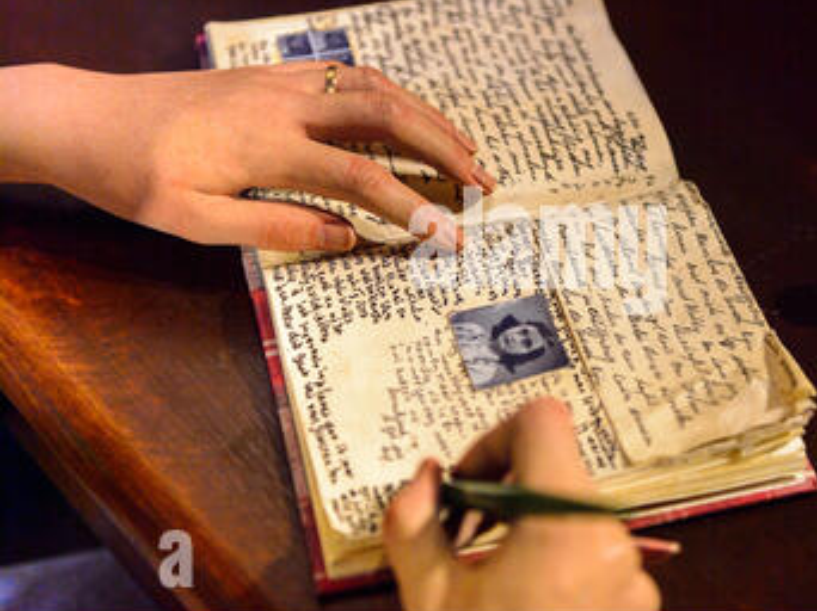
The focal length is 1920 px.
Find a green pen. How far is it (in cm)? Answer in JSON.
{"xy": [533, 507], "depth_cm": 64.5}
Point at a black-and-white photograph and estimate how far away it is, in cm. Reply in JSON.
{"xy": [507, 342], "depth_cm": 75.9}
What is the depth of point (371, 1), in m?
0.948
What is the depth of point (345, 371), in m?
0.752
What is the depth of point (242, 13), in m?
0.939
